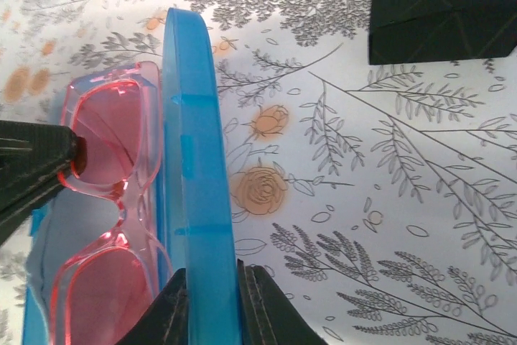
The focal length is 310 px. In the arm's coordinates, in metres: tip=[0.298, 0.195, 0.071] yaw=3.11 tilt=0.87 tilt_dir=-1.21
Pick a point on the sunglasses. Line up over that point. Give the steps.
Sunglasses: pixel (108, 154)
Going straight down, the gripper lands at: (278, 284)
Offset right in the image ≈ -0.046 m
Offset up in the image ≈ 0.050 m
Image right, in the arm's axes = (cos(yaw), sin(yaw)) = (cos(3.11), sin(3.11)) = (-1.000, 0.032)
Image up, in the arm's axes = (-sin(yaw), cos(yaw)) = (-0.032, -1.000)
Move = offset right × image right + offset up × image up = -0.046 × (-1.000, 0.032) + 0.050 × (-0.032, -1.000) = (0.044, -0.051) m
Target = tip + move = (0.298, 0.195) + (0.044, -0.051) = (0.342, 0.144) m
Distance to move = √(0.044² + (-0.051)²) = 0.067 m
Lined up to begin with (within 0.02 m)? 0.067 ≥ 0.02, so no
